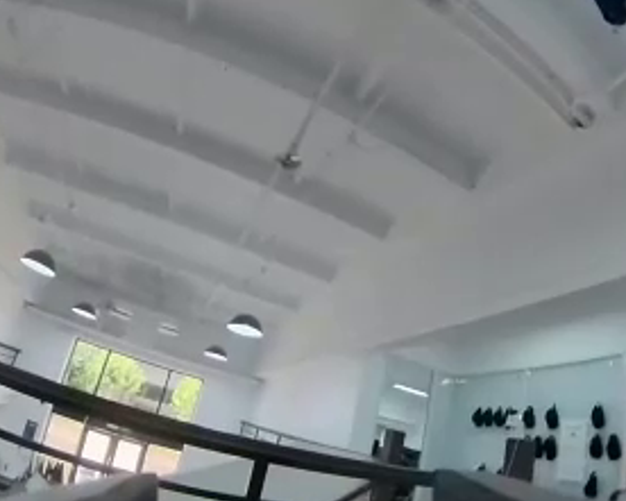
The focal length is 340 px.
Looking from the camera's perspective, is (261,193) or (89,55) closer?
(89,55)

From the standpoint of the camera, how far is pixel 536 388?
11.485 feet

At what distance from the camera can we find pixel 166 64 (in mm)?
2878

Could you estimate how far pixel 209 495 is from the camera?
1007 millimetres

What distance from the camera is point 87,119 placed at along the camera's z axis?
3.32 meters

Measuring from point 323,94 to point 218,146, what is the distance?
191.8 cm

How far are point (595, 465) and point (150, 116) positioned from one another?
19.605 feet

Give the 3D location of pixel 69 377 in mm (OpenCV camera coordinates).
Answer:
(-4308, 2105, 4885)

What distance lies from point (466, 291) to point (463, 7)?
209.8cm

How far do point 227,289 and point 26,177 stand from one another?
379.9cm

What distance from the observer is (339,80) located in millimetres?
2796

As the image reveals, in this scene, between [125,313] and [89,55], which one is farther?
[125,313]

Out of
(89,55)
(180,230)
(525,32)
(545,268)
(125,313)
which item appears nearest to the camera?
(525,32)

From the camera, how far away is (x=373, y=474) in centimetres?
125.9

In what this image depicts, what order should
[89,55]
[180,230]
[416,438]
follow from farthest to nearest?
[180,230], [416,438], [89,55]

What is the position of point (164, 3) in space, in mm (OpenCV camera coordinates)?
(-1143, -2020, 2357)

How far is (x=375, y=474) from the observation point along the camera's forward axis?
1262 millimetres

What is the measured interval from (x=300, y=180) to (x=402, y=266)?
156.2cm

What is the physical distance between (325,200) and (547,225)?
8.148 feet

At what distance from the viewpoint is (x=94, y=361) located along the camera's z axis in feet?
17.03

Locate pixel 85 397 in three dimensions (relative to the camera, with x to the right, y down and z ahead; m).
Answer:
(-0.789, 0.485, 0.957)

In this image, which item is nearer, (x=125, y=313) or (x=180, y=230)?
(x=180, y=230)

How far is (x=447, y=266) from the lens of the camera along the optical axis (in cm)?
315.1
